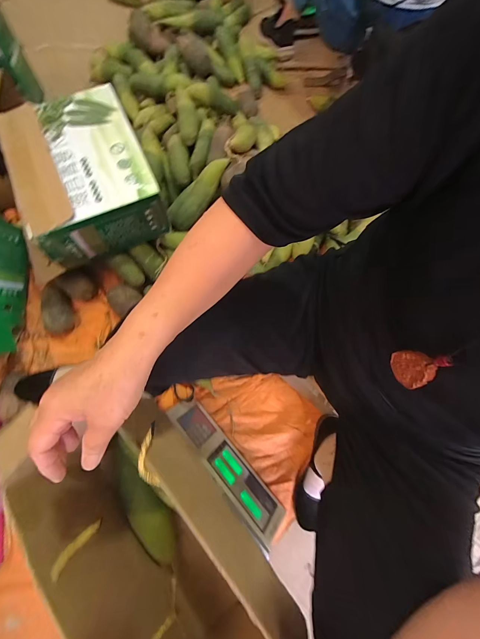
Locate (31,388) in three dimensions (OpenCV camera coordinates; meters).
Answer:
(-0.457, 0.151, 0.583)

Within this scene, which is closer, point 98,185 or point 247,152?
point 98,185

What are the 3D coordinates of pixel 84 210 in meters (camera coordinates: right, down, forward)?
(-0.313, -0.219, 0.539)

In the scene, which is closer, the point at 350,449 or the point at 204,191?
the point at 350,449

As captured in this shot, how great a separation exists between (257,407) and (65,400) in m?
0.542

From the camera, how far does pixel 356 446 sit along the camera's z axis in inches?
15.93

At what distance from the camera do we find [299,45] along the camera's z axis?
1.132m

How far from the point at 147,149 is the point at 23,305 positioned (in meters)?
0.554

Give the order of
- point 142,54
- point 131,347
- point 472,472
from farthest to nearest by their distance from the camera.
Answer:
1. point 142,54
2. point 472,472
3. point 131,347

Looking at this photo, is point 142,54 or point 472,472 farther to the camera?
point 142,54

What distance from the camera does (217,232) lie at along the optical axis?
0.248 m

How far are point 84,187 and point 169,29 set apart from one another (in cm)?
95.6

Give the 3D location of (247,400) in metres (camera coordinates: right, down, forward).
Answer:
(0.016, 0.203, 0.698)

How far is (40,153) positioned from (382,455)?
2.859 ft

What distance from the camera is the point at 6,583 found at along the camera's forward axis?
54.2cm

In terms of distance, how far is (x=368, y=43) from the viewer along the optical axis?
0.750 meters

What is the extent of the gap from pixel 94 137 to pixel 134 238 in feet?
0.741

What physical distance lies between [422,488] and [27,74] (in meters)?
1.449

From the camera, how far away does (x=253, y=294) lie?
0.384m

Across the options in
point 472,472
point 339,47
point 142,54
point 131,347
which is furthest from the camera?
point 142,54

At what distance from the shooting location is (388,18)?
742mm

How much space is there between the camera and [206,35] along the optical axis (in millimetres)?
1065

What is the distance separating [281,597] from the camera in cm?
34.2
